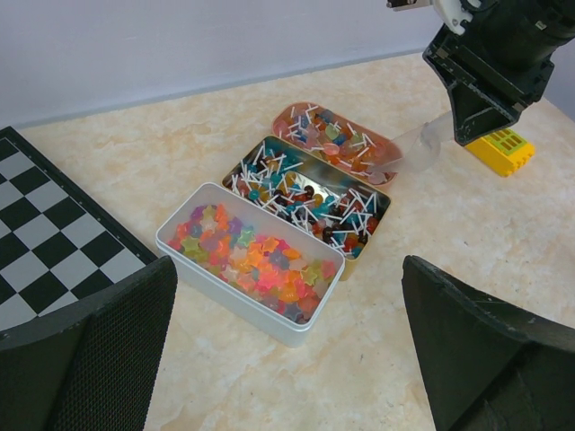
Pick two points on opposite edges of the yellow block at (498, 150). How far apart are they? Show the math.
Physical span ≈ 6.7 cm
Opposite edges: (487, 164), (513, 132)
Apparent span = sqrt((513 - 487)^2 + (164 - 132)^2) = 41 px
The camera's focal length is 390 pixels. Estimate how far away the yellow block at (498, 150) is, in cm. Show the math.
Distance = focal length * physical span / apparent span = 390 * 6.7 / 41 = 63.7 cm
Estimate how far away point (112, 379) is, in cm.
9.4
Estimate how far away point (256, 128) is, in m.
0.604
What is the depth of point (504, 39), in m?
0.295
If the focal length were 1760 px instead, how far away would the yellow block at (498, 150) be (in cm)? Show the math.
Distance = focal length * physical span / apparent span = 1760 * 6.7 / 41 = 287.6 cm
